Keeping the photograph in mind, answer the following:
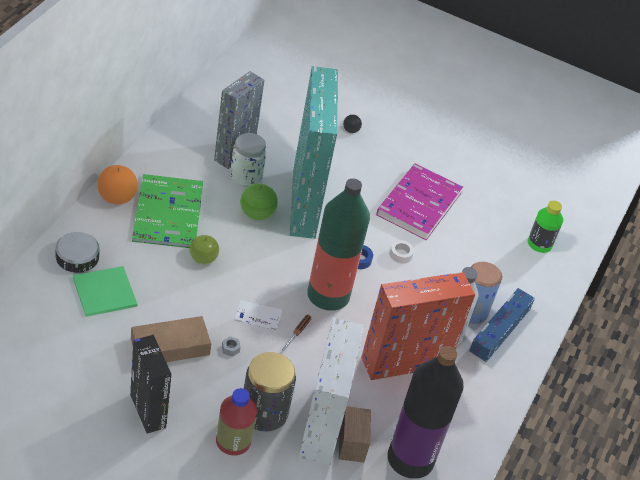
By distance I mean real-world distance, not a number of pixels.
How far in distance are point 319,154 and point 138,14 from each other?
0.457 m

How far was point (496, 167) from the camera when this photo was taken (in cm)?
285.1

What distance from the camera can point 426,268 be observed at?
2.602 metres

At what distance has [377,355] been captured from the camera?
2.326m

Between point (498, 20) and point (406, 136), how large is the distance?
20.02 inches

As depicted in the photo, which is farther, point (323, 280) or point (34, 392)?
point (323, 280)

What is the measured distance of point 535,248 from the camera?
2680mm

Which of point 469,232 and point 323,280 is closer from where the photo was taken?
point 323,280

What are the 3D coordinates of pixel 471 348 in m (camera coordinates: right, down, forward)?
(0.298, 0.214, 2.454)

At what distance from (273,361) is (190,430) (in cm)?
20.0

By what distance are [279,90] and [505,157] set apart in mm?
550

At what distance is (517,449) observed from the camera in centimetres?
320.6

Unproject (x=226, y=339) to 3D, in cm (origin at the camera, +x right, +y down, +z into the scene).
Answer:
(-17.8, 19.0, 237.5)

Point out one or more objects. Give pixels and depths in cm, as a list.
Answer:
- jar [248, 159]: 263.2 cm
- ball [352, 123]: 282.9 cm

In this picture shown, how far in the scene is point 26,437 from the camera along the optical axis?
218.3 centimetres

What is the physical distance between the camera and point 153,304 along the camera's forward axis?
2430mm

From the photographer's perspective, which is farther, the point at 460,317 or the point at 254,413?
the point at 460,317

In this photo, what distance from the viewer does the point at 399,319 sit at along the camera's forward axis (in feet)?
7.406
